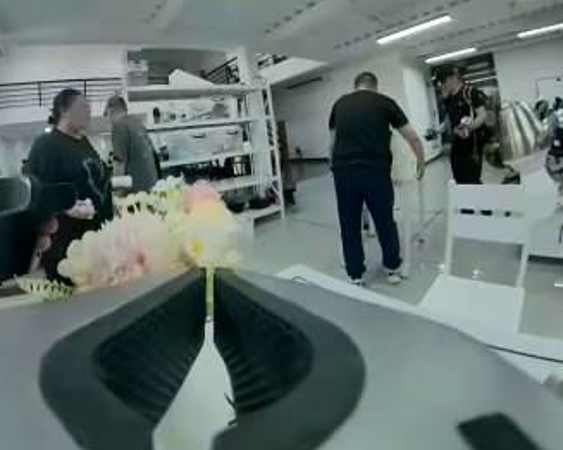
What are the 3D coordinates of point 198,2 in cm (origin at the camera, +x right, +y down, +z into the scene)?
(-85.0, -254.4, 216.6)

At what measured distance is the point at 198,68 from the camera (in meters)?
6.086

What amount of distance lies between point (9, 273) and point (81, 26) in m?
3.456

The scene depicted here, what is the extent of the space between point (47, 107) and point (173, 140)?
6.303 m

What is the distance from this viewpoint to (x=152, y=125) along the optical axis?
7.871 feet

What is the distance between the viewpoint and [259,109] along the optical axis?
138.01 inches

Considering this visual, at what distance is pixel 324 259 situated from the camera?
98.46 inches

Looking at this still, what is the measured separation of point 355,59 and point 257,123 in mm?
3321

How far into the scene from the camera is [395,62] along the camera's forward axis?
493.7 centimetres

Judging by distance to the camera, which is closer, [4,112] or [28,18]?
[28,18]

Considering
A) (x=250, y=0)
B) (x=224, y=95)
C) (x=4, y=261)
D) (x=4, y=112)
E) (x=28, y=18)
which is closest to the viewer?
(x=4, y=261)

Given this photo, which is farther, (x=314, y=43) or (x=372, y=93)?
(x=314, y=43)

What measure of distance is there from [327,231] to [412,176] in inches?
55.99

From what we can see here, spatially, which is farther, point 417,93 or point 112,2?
point 417,93

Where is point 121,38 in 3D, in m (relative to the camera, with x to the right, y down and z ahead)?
(-1.895, -2.201, 2.182)

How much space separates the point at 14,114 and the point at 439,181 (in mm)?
10604

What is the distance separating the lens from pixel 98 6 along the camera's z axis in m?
1.634

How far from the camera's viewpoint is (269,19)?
3.033 meters

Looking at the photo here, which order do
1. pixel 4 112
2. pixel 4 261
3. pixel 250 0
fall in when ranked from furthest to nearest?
pixel 4 112 → pixel 250 0 → pixel 4 261

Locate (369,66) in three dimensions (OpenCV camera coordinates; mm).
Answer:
(2152, -3361, 5157)

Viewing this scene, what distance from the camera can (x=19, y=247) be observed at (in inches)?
6.24

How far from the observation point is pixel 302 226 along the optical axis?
3.301 m

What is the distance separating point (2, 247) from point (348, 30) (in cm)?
528.9
